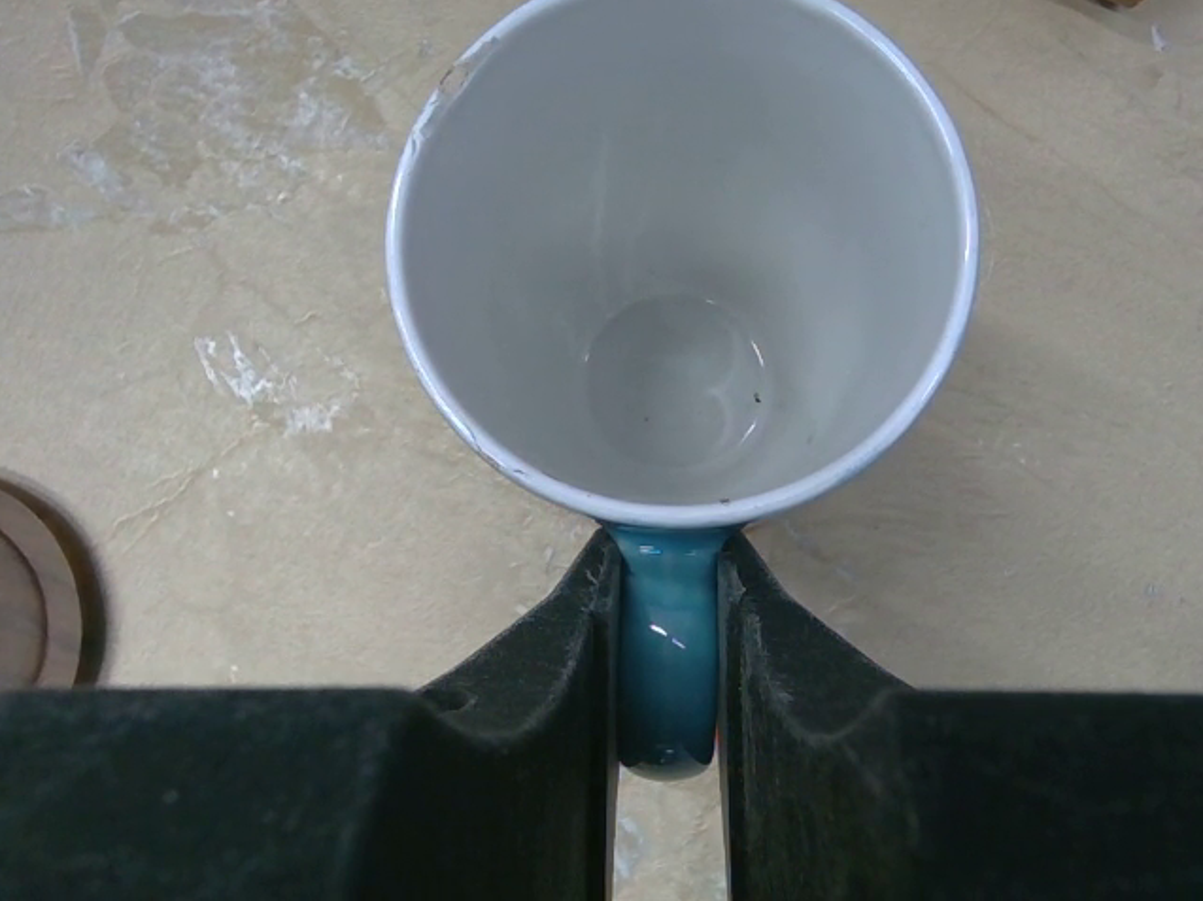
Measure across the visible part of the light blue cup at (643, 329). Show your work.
Real size ~ 7.5 cm
Opposite edges: (398, 179), (865, 465)
Size in pixels = sqrt((865 - 398)**2 + (465 - 179)**2) = 548 px
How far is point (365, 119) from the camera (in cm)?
23.3
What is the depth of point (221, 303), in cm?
22.6
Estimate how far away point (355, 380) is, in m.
0.225
